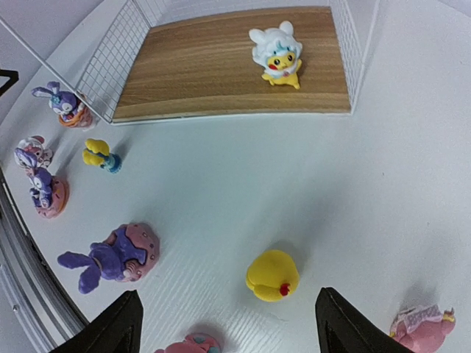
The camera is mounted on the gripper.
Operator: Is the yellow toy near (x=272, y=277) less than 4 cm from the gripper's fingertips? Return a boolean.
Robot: false
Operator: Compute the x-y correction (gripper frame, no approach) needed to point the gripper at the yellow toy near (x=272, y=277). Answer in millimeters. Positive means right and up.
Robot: 30, -44
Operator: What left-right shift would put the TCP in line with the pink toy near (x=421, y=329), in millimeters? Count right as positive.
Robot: 135
